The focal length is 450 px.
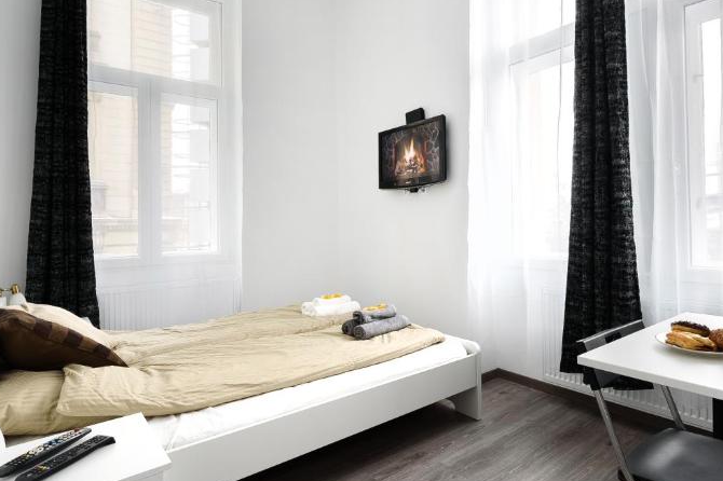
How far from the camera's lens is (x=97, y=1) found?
3.40 meters

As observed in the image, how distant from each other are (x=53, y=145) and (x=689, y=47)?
12.3 ft

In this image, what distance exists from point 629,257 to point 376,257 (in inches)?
91.6

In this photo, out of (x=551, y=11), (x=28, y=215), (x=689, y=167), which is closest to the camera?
(x=689, y=167)

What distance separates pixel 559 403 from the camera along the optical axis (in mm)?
2608

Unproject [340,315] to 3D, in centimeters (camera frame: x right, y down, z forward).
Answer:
(-11, 49, 305)

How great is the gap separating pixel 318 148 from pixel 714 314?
346 cm

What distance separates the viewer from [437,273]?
352 cm

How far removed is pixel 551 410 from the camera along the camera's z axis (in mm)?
2538

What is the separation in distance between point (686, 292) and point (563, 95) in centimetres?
126

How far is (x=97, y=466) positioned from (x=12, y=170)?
9.04ft

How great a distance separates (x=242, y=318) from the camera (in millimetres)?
3116

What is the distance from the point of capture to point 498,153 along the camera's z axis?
2.92 meters

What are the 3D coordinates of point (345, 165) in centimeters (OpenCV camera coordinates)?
(-12, -74, 448)

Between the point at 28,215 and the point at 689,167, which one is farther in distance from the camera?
the point at 28,215

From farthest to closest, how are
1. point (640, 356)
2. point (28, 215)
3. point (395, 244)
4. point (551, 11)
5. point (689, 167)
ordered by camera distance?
1. point (395, 244)
2. point (28, 215)
3. point (551, 11)
4. point (689, 167)
5. point (640, 356)

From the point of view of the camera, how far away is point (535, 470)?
198cm

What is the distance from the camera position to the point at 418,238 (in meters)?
3.68

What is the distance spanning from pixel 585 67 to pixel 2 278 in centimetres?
377

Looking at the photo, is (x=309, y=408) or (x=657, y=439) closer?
(x=657, y=439)

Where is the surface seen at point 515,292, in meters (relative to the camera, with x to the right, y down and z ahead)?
(1.03, 0.34, 2.92)

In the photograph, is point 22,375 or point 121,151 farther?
point 121,151

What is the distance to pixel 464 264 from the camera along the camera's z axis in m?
3.29
